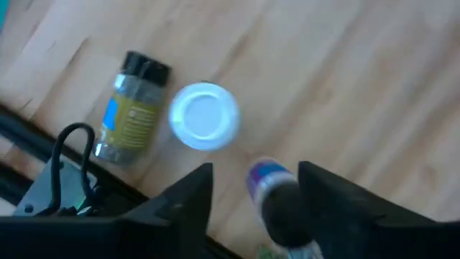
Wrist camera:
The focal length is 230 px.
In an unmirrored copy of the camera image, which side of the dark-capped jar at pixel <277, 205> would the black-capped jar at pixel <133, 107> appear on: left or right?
left

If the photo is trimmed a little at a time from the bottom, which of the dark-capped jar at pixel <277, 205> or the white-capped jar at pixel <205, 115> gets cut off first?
the dark-capped jar

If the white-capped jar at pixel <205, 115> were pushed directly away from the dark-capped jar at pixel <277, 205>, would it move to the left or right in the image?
left

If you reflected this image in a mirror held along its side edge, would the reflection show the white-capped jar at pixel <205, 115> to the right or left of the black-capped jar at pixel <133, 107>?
left

